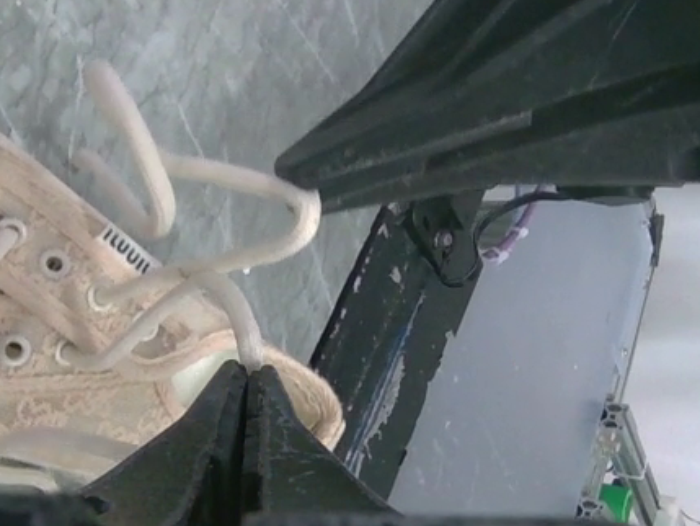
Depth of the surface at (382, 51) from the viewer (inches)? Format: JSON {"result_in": 16.7}
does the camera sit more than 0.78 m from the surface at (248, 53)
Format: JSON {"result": false}
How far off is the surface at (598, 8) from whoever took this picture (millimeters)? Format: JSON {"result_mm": 122}
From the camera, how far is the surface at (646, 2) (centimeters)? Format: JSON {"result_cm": 11.9}
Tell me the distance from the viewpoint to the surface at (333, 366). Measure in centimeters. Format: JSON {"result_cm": 39.6}
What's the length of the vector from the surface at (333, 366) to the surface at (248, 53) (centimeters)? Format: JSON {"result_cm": 17.4}
